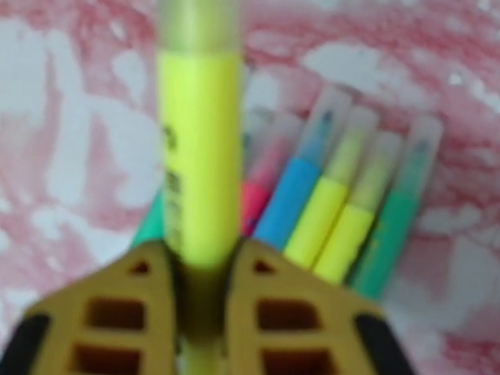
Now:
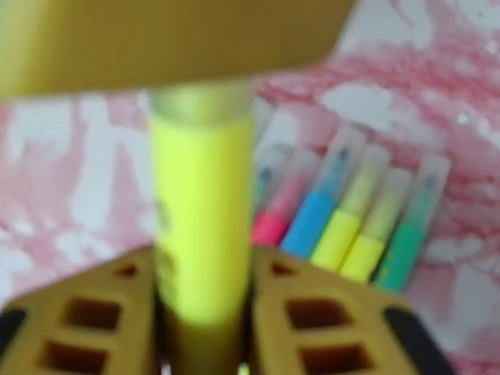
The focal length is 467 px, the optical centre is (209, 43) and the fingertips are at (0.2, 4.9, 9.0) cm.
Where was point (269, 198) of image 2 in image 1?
[249, 166]
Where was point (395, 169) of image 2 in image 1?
[384, 133]
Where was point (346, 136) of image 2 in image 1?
[330, 98]
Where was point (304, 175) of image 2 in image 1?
[286, 140]
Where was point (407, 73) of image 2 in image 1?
[394, 31]
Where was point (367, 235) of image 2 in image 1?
[355, 204]
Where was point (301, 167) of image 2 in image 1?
[282, 132]
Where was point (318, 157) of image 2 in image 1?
[300, 121]
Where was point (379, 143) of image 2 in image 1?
[366, 105]
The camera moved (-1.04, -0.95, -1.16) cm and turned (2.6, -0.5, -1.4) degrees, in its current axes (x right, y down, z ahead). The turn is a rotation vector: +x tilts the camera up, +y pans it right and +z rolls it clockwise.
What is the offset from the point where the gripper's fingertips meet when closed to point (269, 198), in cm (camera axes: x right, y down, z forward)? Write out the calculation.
Same point in image 1: (249, 166)
Lens distortion: too large to triangulate
Depth ~ 21.1 cm
Right of the camera ~ 2.8 cm
Down from the camera ~ 7.4 cm
Offset = (right, down, depth) - fingertips = (2.8, 7.4, 21.1) - (0.2, 4.9, 9.0) = (2.6, 2.5, 12.1) cm
Between the fingers? no
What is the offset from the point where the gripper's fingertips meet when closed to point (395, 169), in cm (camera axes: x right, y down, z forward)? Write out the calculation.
Same point in image 1: (384, 133)
Lens distortion: small
Without the rotation = (384, 133) rotated by (-2.6, 0.5, 1.4) degrees = (388, 160)
Parallax in y = 160 - 169 = -9 px, too small to triangulate
Depth ~ 19.7 cm
Right of the camera ~ 8.7 cm
Down from the camera ~ 5.9 cm
Offset = (right, down, depth) - fingertips = (8.7, 5.9, 19.7) - (0.2, 4.9, 9.0) = (8.5, 1.0, 10.7) cm
Between the fingers? no
